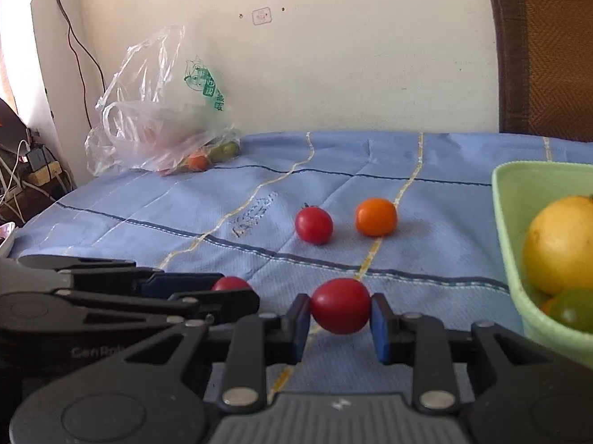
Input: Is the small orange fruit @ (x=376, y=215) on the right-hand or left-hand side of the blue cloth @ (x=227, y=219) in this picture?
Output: Right
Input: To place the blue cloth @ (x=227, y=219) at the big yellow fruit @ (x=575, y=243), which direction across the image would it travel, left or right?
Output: Right
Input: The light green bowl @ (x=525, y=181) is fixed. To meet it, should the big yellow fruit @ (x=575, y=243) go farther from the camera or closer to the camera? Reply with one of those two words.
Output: Farther
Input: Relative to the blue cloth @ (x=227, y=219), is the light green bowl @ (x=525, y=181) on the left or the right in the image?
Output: Right
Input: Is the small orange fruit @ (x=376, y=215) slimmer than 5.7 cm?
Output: Yes
